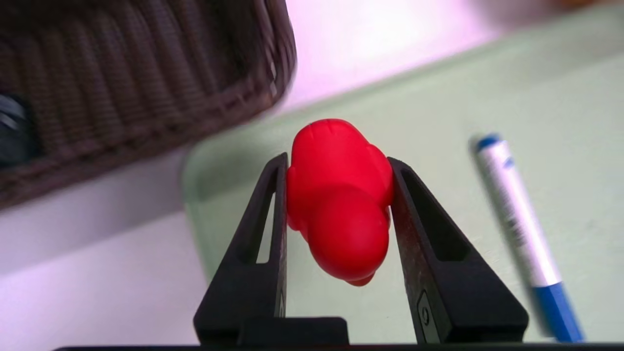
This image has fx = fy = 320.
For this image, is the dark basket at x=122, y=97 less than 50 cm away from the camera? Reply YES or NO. YES
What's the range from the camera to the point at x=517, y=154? roughly 24.0 cm
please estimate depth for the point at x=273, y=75 roughly 15.5 cm
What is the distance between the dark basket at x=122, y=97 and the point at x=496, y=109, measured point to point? roughly 29.6 cm
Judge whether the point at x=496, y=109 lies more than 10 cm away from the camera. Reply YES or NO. YES
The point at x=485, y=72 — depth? roughly 25.4 cm
